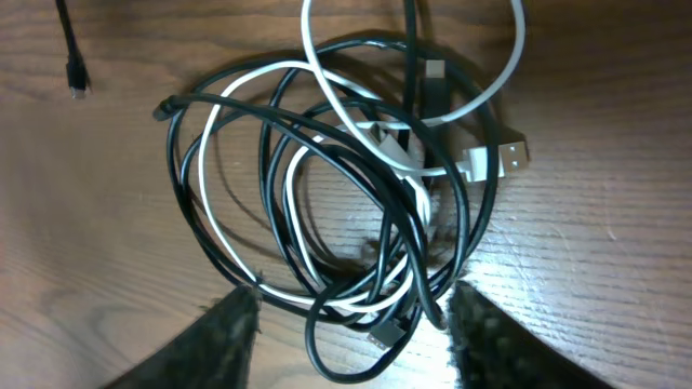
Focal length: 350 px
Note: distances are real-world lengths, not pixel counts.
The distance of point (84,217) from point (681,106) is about 39.7 cm.
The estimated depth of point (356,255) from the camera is 19.5 cm.
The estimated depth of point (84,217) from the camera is 30.7 cm.
